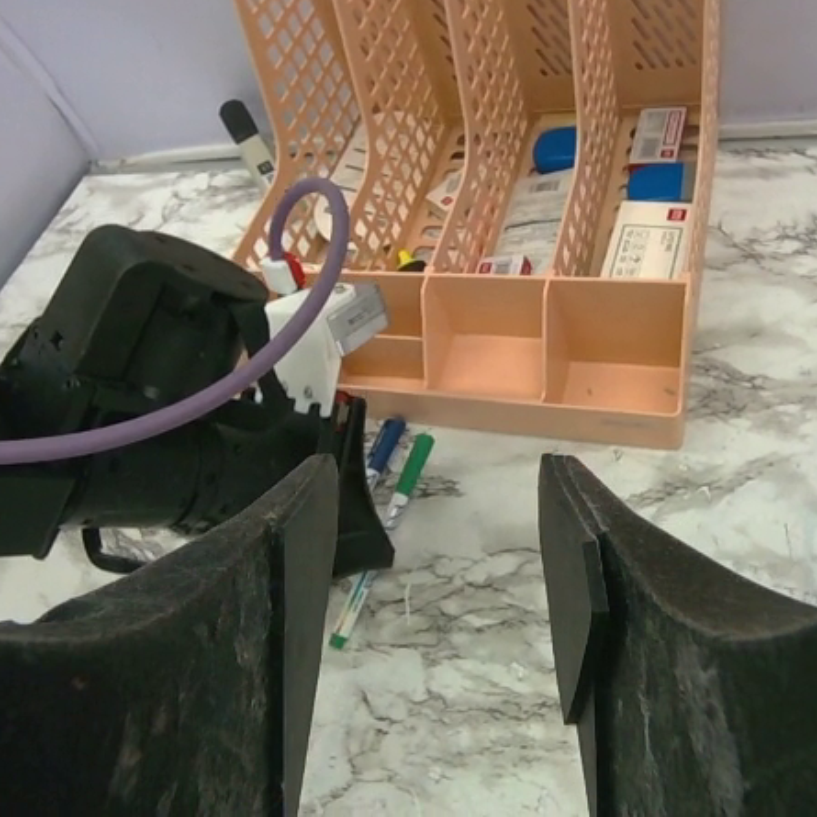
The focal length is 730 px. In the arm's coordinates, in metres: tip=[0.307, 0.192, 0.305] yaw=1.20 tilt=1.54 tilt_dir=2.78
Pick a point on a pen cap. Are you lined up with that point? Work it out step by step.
Pen cap: pixel (425, 441)
Where the gripper would land if it went straight down: (601, 742)
Offset right in the picture ≈ -0.095 m
Offset up in the picture ≈ 0.191 m
Picture right, in the arm's axes = (cos(yaw), sin(yaw)) = (cos(1.20), sin(1.20)) = (0.362, 0.932)
Picture up, in the arm's axes = (-sin(yaw), cos(yaw)) = (-0.932, 0.362)
Move = offset right * picture right + offset up * picture up = -0.095 * (0.362, 0.932) + 0.191 * (-0.932, 0.362) = (-0.212, -0.019) m
Goal = tip + move = (0.307, 0.192) + (-0.212, -0.019) = (0.095, 0.173) m
Length of the move = sqrt((-0.212)^2 + (-0.019)^2) = 0.213 m
Lined up (within 0.02 m)? 0.213 >= 0.02, so no
